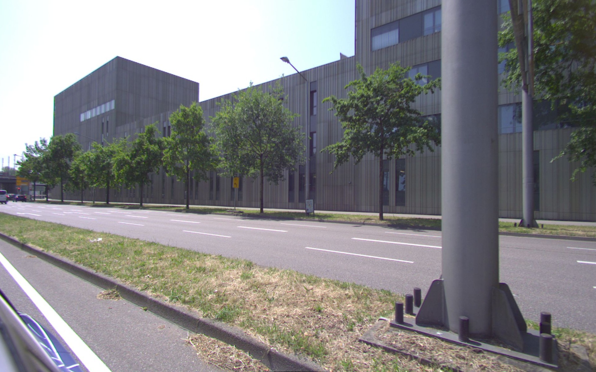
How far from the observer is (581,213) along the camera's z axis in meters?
17.7

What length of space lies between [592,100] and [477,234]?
899 centimetres

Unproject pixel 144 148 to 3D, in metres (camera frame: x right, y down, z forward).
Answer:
(-16.90, -4.05, 35.04)

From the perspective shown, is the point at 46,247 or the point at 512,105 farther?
the point at 512,105

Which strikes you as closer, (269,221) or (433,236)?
(433,236)

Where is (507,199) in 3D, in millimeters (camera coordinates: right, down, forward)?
(13792, 928, 19890)

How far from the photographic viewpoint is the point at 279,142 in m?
21.9

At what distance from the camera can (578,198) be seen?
1784cm

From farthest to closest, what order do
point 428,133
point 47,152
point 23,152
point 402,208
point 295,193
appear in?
point 23,152 → point 47,152 → point 295,193 → point 402,208 → point 428,133

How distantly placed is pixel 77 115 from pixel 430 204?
3125 inches

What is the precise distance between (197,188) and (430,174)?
30.0m

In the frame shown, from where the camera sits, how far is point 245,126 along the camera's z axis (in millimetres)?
23021

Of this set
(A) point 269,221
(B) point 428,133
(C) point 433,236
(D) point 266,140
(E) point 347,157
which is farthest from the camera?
(D) point 266,140

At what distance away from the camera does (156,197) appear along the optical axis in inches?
1894

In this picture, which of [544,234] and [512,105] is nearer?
[544,234]

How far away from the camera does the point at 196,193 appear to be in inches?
1634

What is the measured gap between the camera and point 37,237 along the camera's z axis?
9.09 m

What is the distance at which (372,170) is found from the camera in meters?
25.8

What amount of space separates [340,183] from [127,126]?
147 ft

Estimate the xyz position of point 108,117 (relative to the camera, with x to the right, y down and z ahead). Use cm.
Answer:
(-3610, -1290, 6043)

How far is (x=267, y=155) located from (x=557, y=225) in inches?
798

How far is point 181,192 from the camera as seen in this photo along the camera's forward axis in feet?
143

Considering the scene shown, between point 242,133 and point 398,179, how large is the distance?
12743 millimetres
